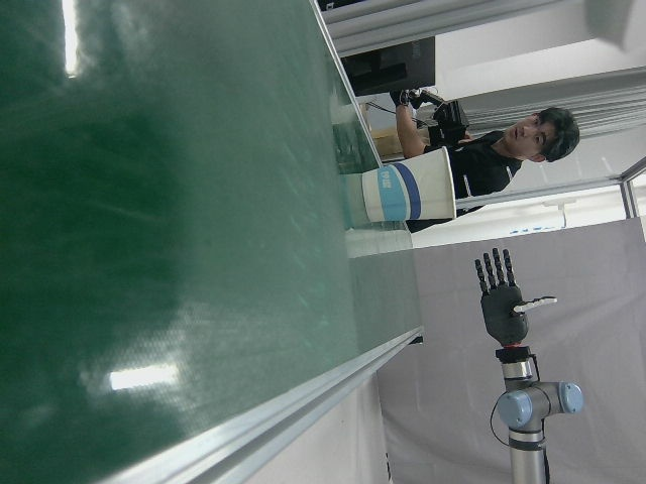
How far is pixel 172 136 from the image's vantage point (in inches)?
4.81

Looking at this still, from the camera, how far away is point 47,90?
0.086 meters

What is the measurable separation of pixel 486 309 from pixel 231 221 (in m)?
1.253

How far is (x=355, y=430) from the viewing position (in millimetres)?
1213

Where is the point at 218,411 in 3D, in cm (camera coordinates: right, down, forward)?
(-2.9, 4.7, 12.7)

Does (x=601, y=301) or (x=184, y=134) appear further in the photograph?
(x=601, y=301)

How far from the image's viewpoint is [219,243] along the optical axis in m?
0.139

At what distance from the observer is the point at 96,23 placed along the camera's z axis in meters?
0.101

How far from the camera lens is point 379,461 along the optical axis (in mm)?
1481

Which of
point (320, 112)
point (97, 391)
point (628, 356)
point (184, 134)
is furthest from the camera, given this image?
point (628, 356)

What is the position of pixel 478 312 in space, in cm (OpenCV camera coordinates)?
(53.7, 24.5, 161.8)

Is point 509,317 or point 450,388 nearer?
point 509,317

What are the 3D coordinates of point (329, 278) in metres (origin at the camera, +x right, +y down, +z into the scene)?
(0.003, 0.022, 0.274)

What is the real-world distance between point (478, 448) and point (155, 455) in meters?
1.697

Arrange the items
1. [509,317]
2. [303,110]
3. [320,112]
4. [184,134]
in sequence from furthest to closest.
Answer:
[509,317]
[320,112]
[303,110]
[184,134]

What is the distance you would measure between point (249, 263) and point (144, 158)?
58 millimetres

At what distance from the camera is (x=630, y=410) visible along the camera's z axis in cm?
147.3

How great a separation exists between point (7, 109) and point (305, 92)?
0.212 metres

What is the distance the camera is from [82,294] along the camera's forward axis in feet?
0.282

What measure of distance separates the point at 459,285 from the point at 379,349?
1267 millimetres

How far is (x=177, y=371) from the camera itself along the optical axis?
110mm

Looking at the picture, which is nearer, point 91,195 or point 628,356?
point 91,195

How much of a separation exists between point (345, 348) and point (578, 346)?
1515mm
